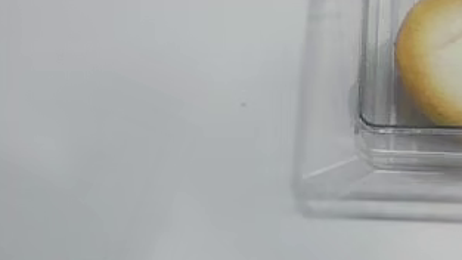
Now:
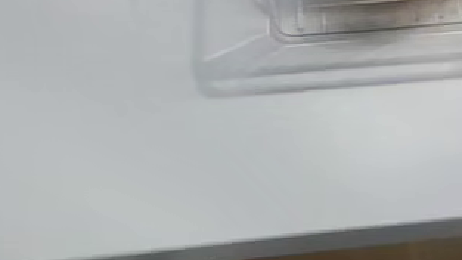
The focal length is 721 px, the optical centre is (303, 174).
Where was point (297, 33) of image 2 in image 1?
[387, 162]
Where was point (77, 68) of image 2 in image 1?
[191, 172]
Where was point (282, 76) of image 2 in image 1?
[371, 202]
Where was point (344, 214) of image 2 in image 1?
out of view
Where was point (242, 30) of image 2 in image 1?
[339, 150]
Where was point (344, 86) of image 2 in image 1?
[426, 220]
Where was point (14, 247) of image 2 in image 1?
out of view
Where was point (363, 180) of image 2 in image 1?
out of view
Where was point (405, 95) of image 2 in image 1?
out of view
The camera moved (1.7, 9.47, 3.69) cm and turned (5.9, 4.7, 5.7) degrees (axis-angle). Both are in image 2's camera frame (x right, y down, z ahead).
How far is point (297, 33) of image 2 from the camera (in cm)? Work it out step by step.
Same point in image 1: (387, 162)
Lens distortion: small
With the camera's turn undone = (387, 162) rotated by (-5.9, -4.7, -5.7) degrees = (330, 231)
Shift in y = 231 - 33 = 198 px
Pixels from centre = 231 - 174 = 57 px
Depth = (focal length × move down - pixels from centre × move ahead) / shift = (721 × 9.47 - 57 × 3.69) / 198 = (6827.87 - 210.33) / 198 = 6617.54 / 198 = 33.4 cm
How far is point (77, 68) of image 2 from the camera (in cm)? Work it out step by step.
Same point in image 1: (191, 172)
Lens distortion: small
With the camera's turn undone = (191, 172) rotated by (-5.9, -4.7, -5.7) degrees = (133, 261)
Shift in y = 261 - 68 = 193 px
Pixels from centre = 261 - 174 = 87 px
Depth = (focal length × move down - pixels from centre × move ahead) / shift = (721 × 9.47 - 87 × 3.69) / 193 = (6827.87 - 321.03) / 193 = 6506.84 / 193 = 33.7 cm
